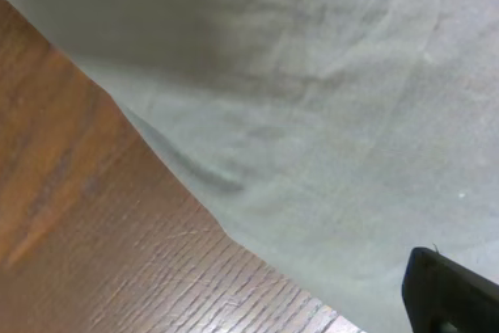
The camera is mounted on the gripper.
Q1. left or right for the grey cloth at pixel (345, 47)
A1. right

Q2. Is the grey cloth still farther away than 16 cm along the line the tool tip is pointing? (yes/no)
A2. No

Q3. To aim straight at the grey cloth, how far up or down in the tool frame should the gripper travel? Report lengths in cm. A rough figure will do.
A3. 3 up

